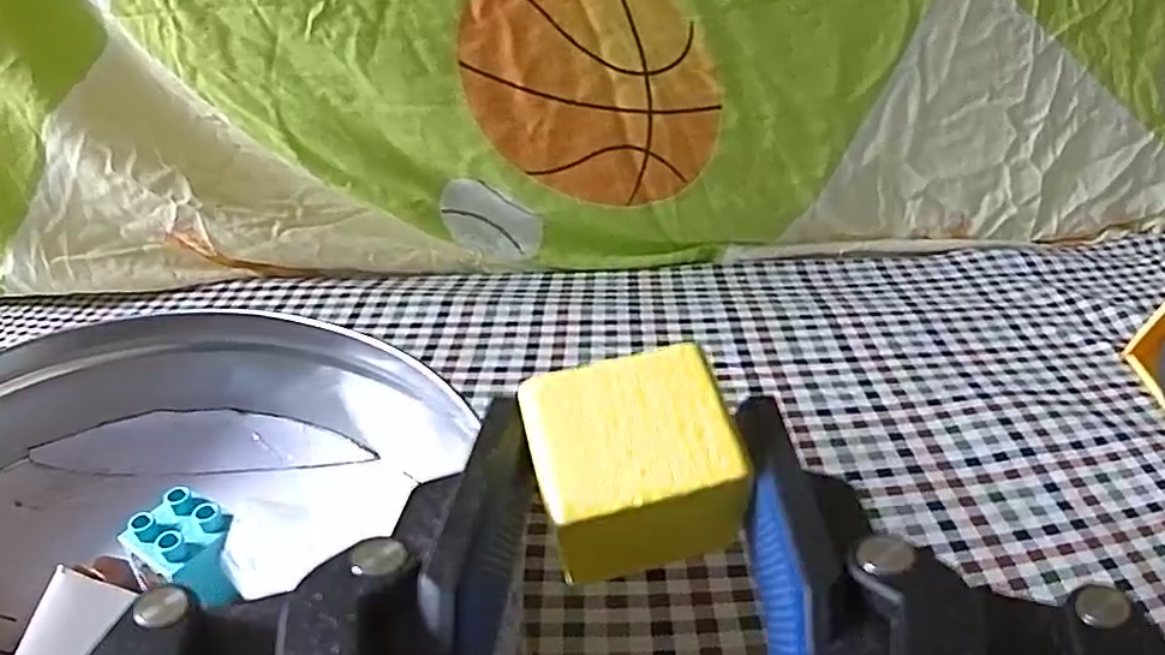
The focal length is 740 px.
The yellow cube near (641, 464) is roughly 2.8 cm across.
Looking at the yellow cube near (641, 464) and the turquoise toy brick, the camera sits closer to the yellow cube.
